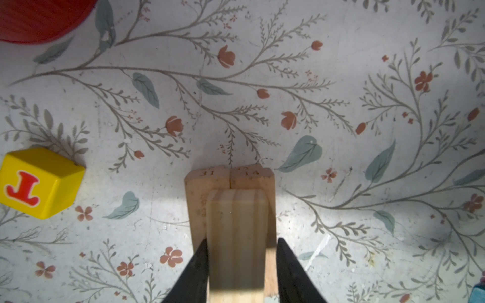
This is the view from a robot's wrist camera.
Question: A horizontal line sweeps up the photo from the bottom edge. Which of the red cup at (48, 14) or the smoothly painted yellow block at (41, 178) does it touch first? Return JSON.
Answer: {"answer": "the smoothly painted yellow block"}

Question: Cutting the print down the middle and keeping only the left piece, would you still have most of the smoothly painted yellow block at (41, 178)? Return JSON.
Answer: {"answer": "yes"}

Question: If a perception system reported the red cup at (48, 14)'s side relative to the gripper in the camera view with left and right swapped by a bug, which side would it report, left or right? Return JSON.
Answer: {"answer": "right"}

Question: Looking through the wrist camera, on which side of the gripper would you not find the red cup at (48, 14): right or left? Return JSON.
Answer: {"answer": "right"}

